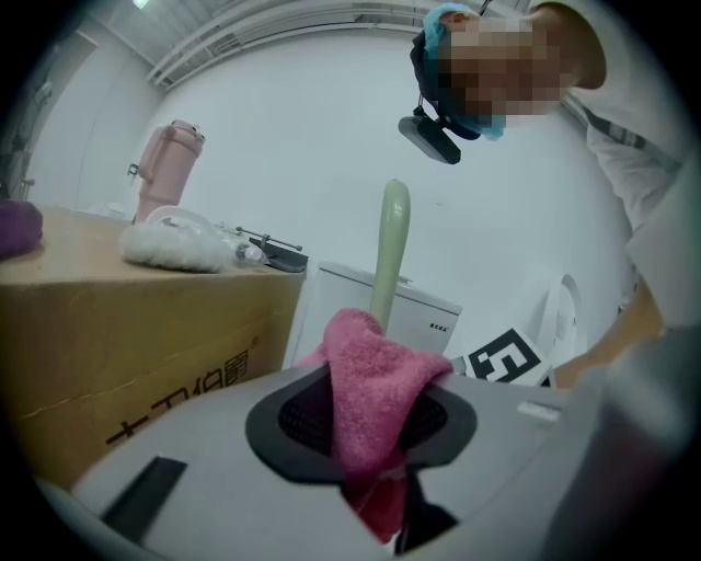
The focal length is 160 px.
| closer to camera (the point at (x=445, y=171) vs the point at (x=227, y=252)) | The point at (x=227, y=252). |
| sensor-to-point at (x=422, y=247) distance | 55cm. |
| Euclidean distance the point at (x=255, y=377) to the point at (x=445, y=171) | 95cm. |
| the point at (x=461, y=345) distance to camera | 56cm. |
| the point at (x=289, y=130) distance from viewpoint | 57cm. |
